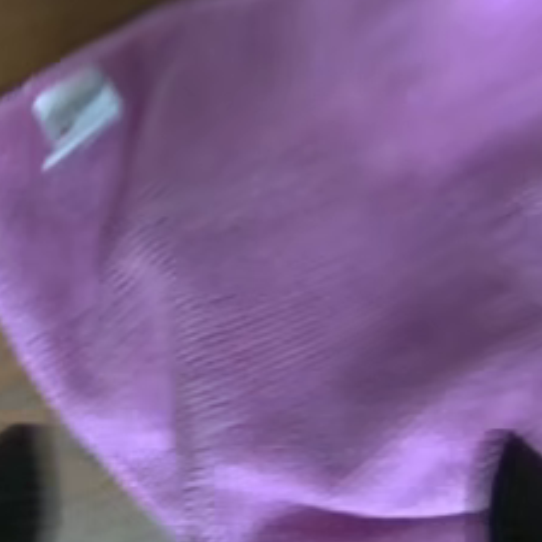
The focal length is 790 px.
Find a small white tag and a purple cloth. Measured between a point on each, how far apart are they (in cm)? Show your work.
Small white tag: at (78, 107), depth ≈ 21.0 cm
Purple cloth: at (475, 201), depth ≈ 22.2 cm
Offset across the image ≈ 11.2 cm
Depth offset = 22.2 - 21.0 = 1.2 cm
Straight-line distance = √(offset across the image² + depth offset²) = √(11.2² + 1.2²) = 11.3 cm
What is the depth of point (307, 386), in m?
0.190
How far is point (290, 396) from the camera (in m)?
0.189
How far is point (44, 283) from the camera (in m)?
0.202
